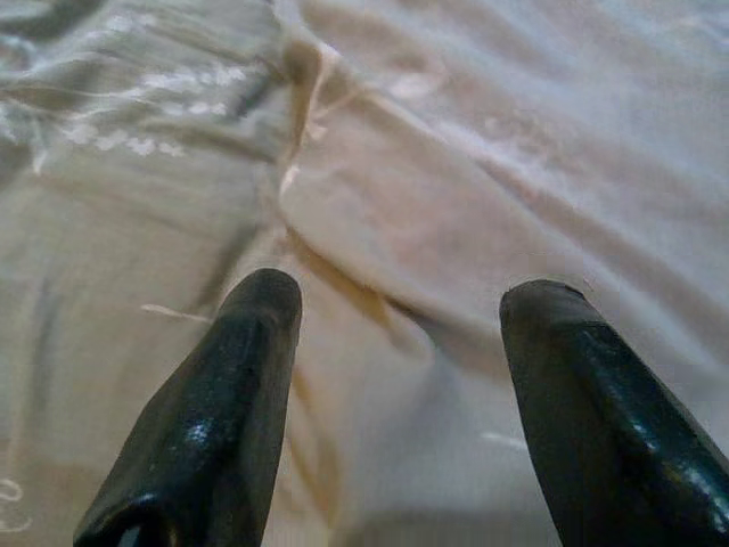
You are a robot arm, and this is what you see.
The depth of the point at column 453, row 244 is 171 mm.
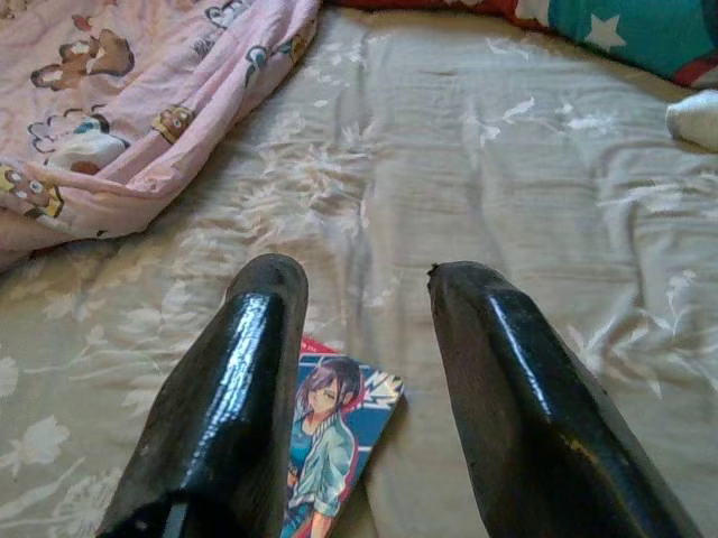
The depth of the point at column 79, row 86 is 717 mm.
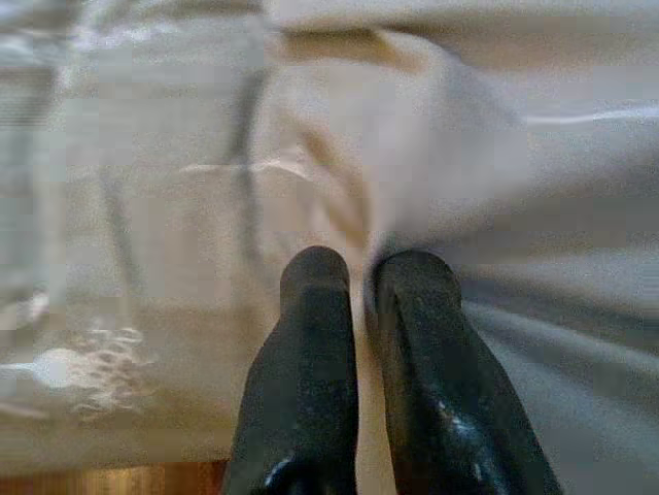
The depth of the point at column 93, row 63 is 255 mm.
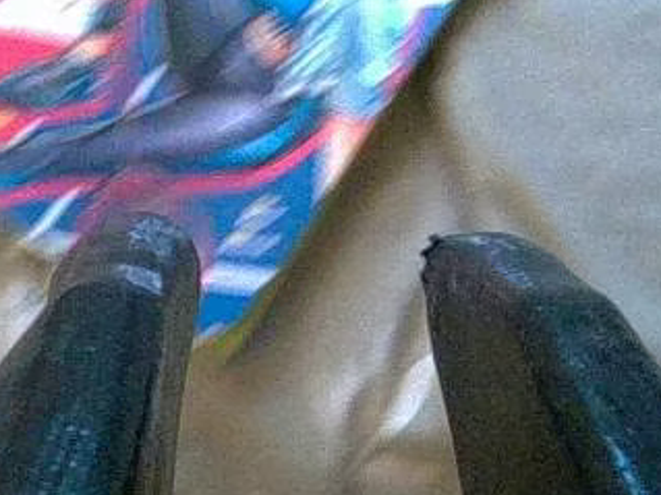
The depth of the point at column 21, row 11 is 274 mm.
